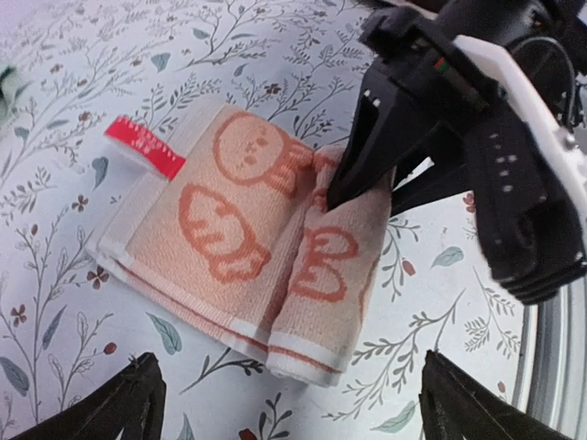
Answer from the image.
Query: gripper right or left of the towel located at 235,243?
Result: right
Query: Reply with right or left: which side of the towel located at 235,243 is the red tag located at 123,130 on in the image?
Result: left
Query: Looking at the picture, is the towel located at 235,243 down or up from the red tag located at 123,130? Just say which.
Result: down
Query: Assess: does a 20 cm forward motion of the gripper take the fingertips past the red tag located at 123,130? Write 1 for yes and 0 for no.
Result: 1
